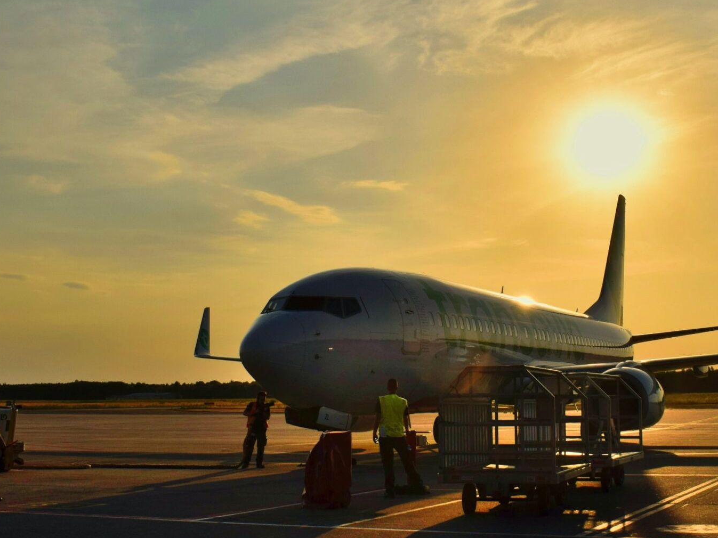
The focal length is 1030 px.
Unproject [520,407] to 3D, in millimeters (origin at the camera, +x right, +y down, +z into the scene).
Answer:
(2543, 2181, 16045)

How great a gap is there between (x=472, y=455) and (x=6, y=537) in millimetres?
6317

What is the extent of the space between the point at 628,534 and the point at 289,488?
8.35 meters

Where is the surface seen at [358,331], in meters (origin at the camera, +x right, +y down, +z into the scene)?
(0.00, 1.30, 21.36)

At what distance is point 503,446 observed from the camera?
16737 mm

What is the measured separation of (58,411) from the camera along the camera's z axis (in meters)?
80.7

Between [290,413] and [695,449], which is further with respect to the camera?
[695,449]

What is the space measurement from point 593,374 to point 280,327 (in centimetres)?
631

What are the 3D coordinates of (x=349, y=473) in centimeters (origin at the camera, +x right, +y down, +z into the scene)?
(-13, 300, 1512)

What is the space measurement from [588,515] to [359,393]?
8421mm

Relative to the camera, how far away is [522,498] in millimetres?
15282

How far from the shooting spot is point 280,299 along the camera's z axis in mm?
22087

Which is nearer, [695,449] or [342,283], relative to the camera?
[342,283]

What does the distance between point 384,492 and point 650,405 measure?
8.54 m

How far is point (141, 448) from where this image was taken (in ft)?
102

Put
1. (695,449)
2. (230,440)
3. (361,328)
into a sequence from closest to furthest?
(361,328)
(695,449)
(230,440)

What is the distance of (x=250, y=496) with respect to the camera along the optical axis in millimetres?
17116

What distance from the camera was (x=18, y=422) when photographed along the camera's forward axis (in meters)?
54.5

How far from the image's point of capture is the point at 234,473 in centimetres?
2212

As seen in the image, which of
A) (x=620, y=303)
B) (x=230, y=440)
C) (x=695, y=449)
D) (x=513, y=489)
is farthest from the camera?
(x=620, y=303)

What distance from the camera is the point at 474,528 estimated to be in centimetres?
1264

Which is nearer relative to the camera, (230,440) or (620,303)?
(230,440)

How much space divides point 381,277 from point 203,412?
2051 inches
